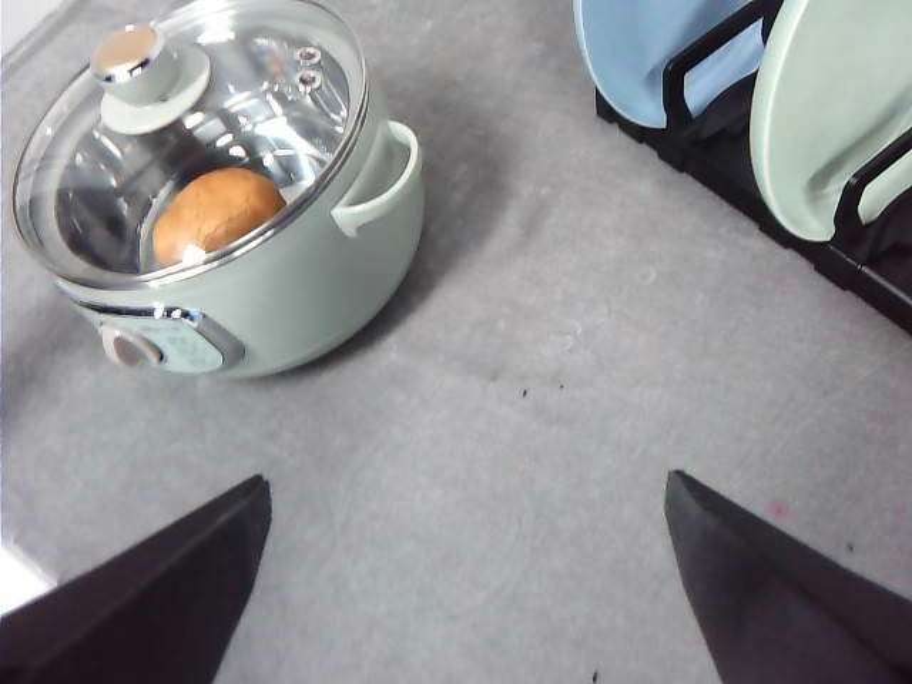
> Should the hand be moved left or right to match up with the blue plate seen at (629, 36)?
right
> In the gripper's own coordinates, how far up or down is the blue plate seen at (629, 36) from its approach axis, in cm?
10.6 centimeters up
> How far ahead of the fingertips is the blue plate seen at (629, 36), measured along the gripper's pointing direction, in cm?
38.3 centimeters
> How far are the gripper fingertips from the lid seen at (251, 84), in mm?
448 millimeters
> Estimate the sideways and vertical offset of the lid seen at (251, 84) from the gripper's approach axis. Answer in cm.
16.0 centimeters left, then 7.5 centimeters up
